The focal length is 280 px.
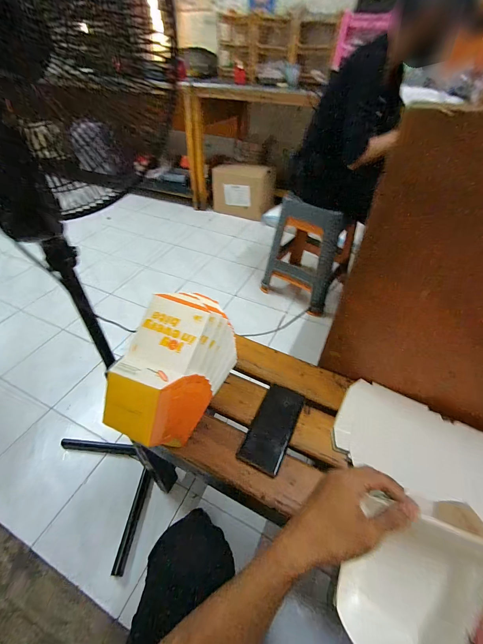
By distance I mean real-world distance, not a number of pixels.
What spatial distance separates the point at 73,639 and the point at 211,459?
620mm

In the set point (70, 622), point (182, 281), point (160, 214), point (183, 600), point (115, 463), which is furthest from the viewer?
point (160, 214)

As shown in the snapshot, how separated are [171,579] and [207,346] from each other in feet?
1.08

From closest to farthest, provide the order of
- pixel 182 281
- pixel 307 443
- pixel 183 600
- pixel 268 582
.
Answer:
pixel 268 582
pixel 183 600
pixel 307 443
pixel 182 281

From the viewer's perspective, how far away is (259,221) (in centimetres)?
218.2

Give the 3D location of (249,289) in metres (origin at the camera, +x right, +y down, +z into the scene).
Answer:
(0.044, -0.189, 1.589)

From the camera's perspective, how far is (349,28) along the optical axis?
1812 millimetres

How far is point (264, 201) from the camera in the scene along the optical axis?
2.15m

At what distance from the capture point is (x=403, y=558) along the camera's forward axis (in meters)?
0.30

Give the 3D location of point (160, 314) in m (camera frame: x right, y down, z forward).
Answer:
(-0.135, -0.012, 0.460)

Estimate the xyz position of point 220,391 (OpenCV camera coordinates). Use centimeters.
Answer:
(-4.4, 14.4, 57.5)

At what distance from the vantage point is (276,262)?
151.3 cm

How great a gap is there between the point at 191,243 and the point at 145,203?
44.1cm

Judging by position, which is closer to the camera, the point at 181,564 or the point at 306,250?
the point at 181,564

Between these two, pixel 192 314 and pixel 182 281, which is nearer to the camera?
pixel 192 314

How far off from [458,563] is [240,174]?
234.3 centimetres

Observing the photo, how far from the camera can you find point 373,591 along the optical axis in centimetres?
29.8

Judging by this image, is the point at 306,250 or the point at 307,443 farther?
the point at 306,250

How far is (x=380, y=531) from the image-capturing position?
26.7 centimetres

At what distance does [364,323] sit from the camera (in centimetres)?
62.5

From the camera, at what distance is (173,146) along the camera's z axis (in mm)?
2082

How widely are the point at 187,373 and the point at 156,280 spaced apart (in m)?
1.43

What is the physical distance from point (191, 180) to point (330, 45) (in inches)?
54.42
